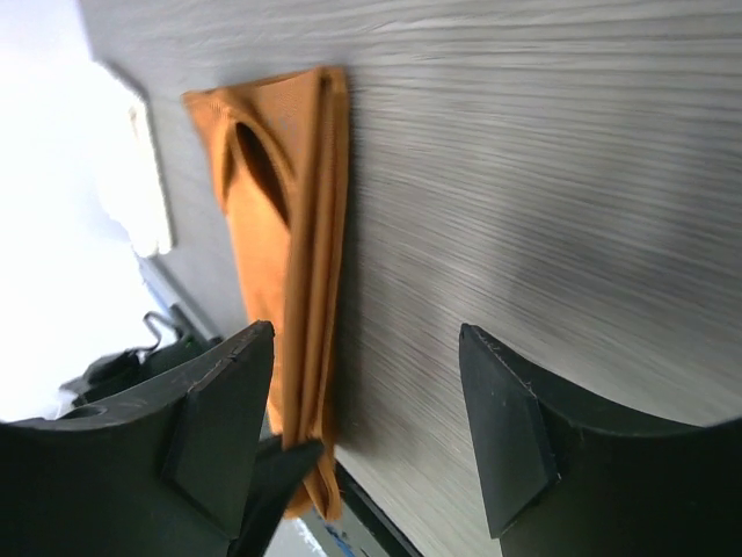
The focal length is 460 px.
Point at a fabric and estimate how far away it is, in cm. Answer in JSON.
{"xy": [274, 134], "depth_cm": 22.5}
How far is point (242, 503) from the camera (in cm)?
11.6
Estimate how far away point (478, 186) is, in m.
0.155
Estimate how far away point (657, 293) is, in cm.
11.9
